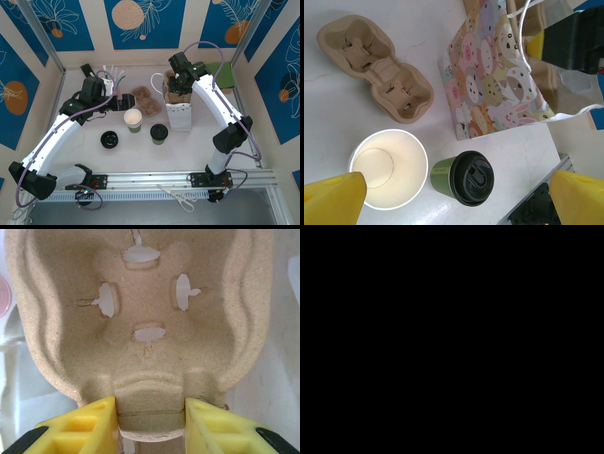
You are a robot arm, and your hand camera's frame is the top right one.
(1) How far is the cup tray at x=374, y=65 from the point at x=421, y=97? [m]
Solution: 0.108
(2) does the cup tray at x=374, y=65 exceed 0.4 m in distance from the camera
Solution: No.
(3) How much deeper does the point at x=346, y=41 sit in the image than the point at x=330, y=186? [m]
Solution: 0.252
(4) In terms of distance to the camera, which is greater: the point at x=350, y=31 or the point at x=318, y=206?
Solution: point at x=350, y=31
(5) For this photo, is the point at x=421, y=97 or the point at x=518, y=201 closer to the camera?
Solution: point at x=421, y=97
